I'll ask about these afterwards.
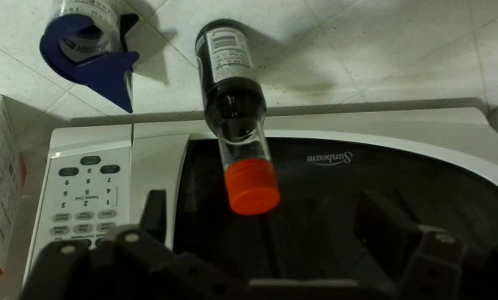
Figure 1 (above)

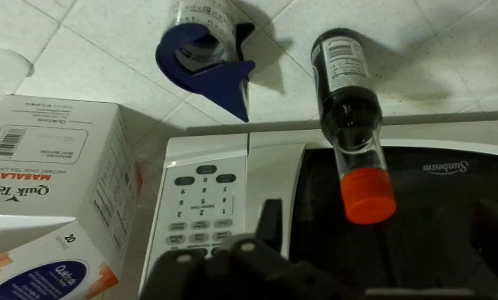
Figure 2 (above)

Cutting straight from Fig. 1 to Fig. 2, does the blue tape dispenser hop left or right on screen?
right
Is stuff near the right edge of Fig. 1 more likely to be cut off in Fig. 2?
yes
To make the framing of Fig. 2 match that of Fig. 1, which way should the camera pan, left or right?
right
